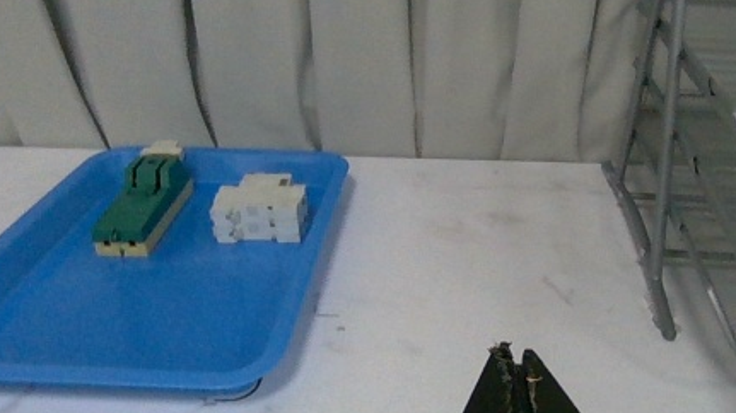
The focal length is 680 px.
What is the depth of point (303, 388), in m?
0.461
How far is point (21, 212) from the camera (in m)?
0.654
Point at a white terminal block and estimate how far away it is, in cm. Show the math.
Position in the image: (258, 209)
Opposite edges: (210, 208), (306, 208)
Apparent size = 306 - 210 = 96 px
True size ~ 8.2 cm
Depth = focal length * true size / apparent size = 680 * 8.2 / 96 = 58.1 cm
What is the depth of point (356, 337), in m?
0.506
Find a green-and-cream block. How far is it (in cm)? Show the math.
Position in the image: (146, 205)
Opposite edges: (122, 190), (172, 223)
Apparent size = sqrt((172 - 122)**2 + (223 - 190)**2) = 60 px
True size ~ 5.5 cm
Depth = focal length * true size / apparent size = 680 * 5.5 / 60 = 62.3 cm
